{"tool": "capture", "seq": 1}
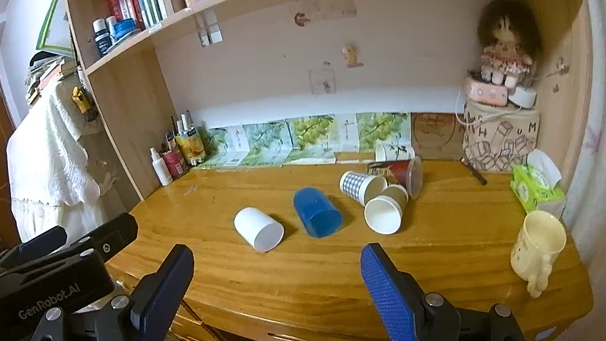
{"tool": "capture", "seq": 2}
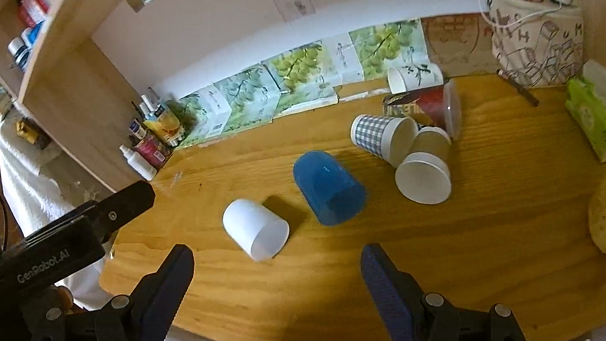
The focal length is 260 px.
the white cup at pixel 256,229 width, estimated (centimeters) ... 6.5
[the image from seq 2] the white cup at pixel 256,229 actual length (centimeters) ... 10.1
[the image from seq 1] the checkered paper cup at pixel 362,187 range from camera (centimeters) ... 48.2
